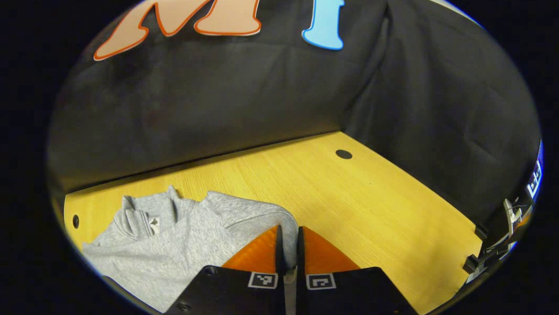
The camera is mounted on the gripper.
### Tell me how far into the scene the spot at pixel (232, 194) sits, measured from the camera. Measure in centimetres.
About 30.5 cm from the camera.

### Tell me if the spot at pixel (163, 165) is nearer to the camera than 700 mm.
Yes.

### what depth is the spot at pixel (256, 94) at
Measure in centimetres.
30.9 cm, roughly.

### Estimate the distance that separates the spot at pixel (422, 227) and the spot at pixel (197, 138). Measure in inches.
19.3 in or so.

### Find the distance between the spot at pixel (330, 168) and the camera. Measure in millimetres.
Roughly 378 mm.

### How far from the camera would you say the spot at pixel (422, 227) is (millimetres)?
Approximately 207 mm.

